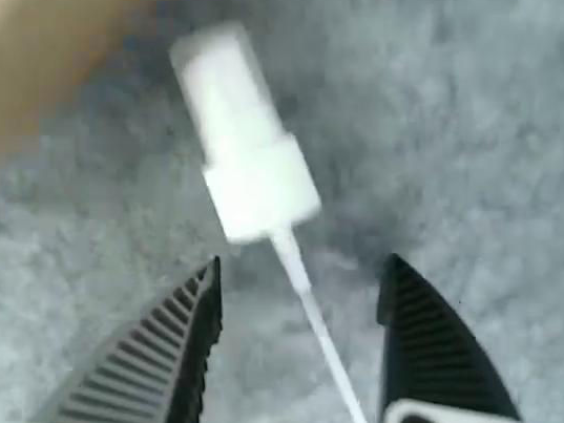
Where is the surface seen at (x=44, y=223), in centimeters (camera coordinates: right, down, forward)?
(-7.0, 0.3, 13.9)

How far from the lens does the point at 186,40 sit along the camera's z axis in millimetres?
126

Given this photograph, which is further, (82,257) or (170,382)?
(82,257)

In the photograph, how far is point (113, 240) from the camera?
13.9cm

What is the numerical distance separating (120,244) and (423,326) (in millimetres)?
88

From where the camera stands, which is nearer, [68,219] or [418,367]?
[418,367]

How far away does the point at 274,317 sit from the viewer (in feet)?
0.461

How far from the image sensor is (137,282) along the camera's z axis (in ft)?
0.467

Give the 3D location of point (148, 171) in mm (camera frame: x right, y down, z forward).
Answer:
(-38, -11, 135)

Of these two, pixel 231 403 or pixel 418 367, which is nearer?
pixel 418 367

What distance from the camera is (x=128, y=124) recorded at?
5.20 inches

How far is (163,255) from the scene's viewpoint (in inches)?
5.52

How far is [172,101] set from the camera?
0.428 feet

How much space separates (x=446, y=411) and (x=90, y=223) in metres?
0.107

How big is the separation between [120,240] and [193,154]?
0.034 m

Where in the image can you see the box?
(21, 50)

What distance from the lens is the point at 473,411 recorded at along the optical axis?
3.21 inches
